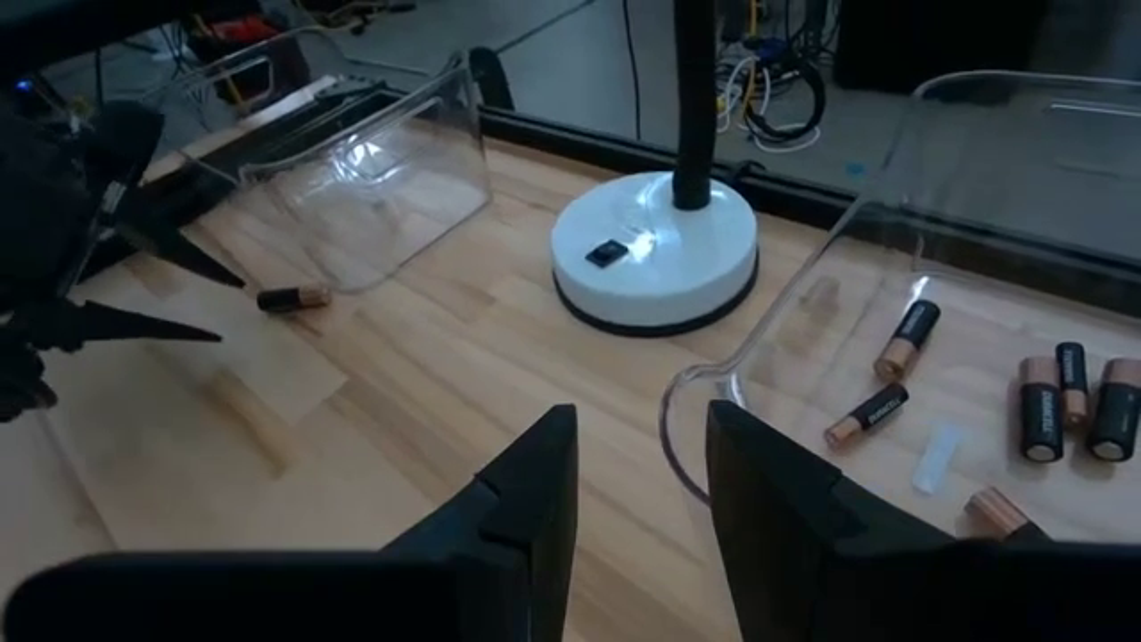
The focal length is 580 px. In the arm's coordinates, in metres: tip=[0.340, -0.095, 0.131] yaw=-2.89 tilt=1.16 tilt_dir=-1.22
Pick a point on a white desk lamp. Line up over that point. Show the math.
White desk lamp: at (655, 255)
Where the gripper would land: below the image
Offset right in the image ≈ 0.010 m
Offset up in the image ≈ 0.195 m
Image right, in the arm's axes = (cos(yaw), sin(yaw)) = (cos(-2.89), sin(-2.89)) = (-0.969, -0.249)
Image up, in the arm's axes = (-sin(yaw), cos(yaw)) = (0.249, -0.969)
Move = offset right * image right + offset up * image up = 0.010 * (-0.969, -0.249) + 0.195 * (0.249, -0.969) = (0.039, -0.191) m
New position = tip + move = (0.340, -0.095) + (0.039, -0.191) = (0.379, -0.286) m
Distance to move = sqrt(0.039^2 + (-0.191)^2) = 0.195 m
Lined up to begin with (within 0.02 m)? 0.195 >= 0.02, so no
